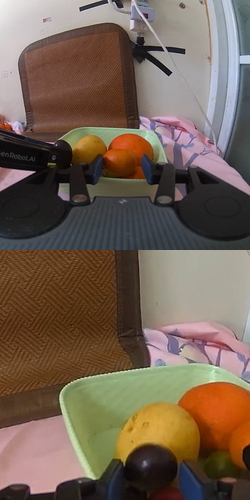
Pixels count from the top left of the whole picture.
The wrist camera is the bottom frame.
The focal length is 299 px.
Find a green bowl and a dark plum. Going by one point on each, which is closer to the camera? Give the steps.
Green bowl: pixel (109, 382), depth ≈ 27.2 cm
Dark plum: pixel (151, 467), depth ≈ 14.2 cm
Depths: 14.2 < 27.2
Answer: dark plum
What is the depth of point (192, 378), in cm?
31.3
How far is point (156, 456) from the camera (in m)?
0.145
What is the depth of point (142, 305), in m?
0.410
